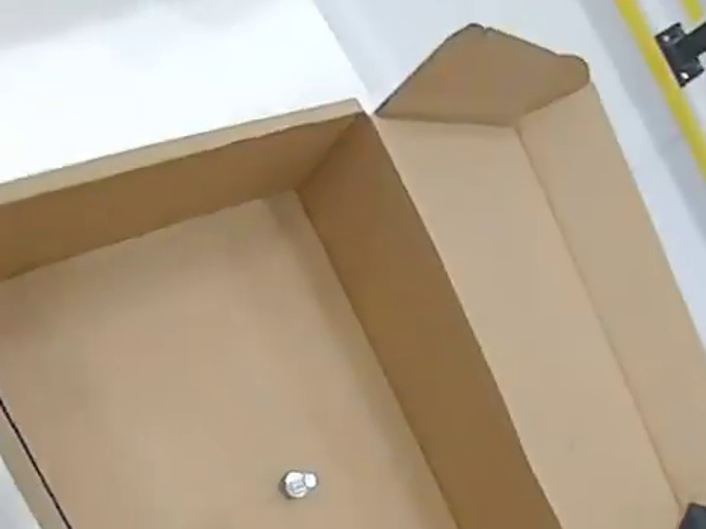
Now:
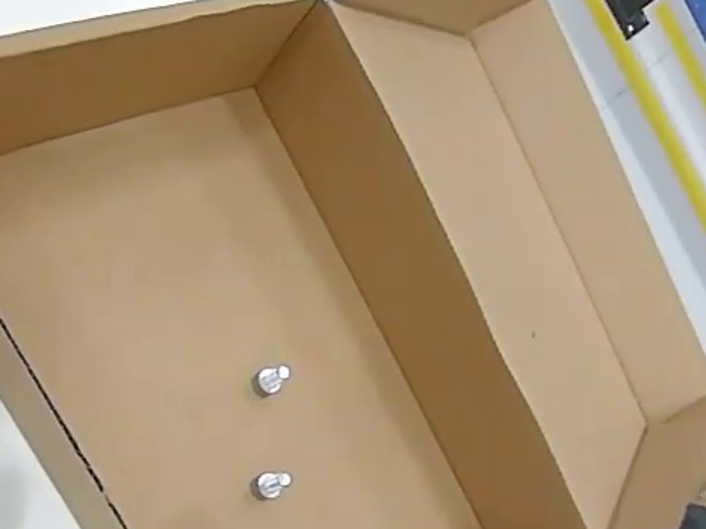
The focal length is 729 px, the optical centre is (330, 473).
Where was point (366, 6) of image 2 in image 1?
[409, 115]
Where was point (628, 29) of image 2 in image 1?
[682, 76]
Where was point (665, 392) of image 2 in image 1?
[702, 479]
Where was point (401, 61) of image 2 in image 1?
[442, 166]
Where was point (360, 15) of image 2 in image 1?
[403, 125]
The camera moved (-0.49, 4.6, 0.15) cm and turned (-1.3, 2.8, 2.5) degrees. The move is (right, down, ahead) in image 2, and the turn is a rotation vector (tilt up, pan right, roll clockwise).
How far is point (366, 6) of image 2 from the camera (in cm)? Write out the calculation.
Match in image 1: (409, 115)
Lens distortion: too large to triangulate
Depth ≈ 37.0 cm
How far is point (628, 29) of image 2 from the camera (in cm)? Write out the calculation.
Match in image 1: (682, 76)
Lens distortion: too large to triangulate
Depth ≈ 172.3 cm
